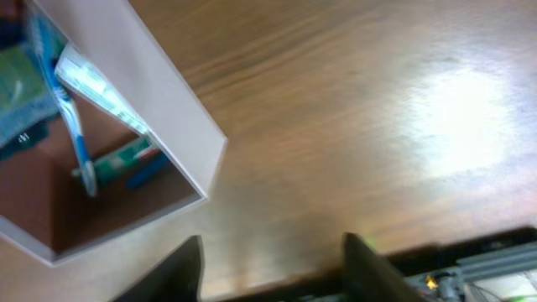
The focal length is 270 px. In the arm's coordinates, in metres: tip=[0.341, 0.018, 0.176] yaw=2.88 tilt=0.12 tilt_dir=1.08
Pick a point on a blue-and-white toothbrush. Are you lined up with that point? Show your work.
Blue-and-white toothbrush: at (39, 30)
Going straight down, the gripper lands at: (272, 84)
Offset right in the image: about -0.177 m
Offset up in the image: about 0.051 m
Image right, in the arm's axes = (cos(yaw), sin(yaw)) = (cos(2.88), sin(2.88)) = (-0.966, 0.259)
Image up, in the arm's axes = (-sin(yaw), cos(yaw)) = (-0.259, -0.966)
Move = offset right * image right + offset up * image up = -0.177 * (-0.966, 0.259) + 0.051 * (-0.259, -0.966) = (0.158, -0.095) m
Goal = tip + move = (0.341, 0.018) + (0.158, -0.095) = (0.499, -0.077) m
Distance to move = sqrt(0.158^2 + (-0.095)^2) = 0.184 m
Lined up (within 0.02 m)? 0.184 >= 0.02, so no
